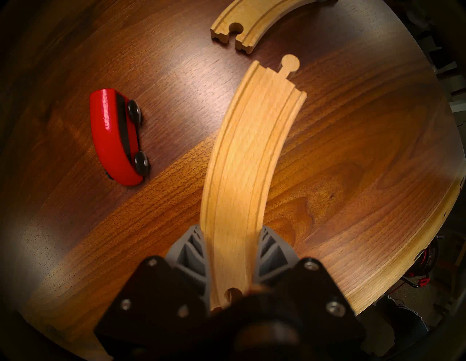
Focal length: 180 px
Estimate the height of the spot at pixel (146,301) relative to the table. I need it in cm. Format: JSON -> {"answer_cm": 9.7}
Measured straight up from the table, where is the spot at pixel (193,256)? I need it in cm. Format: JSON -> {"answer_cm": 6.6}
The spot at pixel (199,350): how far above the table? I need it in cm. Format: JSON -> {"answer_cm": 11.4}
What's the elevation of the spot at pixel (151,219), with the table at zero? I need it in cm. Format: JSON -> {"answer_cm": 0.0}
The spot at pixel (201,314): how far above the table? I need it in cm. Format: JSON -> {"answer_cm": 10.2}
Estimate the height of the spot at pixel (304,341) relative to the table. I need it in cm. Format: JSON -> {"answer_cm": 11.5}
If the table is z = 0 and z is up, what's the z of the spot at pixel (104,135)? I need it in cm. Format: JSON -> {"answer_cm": 3.6}
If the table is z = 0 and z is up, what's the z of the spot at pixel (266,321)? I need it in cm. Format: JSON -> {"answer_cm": 10.7}
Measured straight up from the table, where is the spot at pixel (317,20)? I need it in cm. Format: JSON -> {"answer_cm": 0.0}
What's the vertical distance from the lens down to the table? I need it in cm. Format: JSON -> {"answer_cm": 15.2}
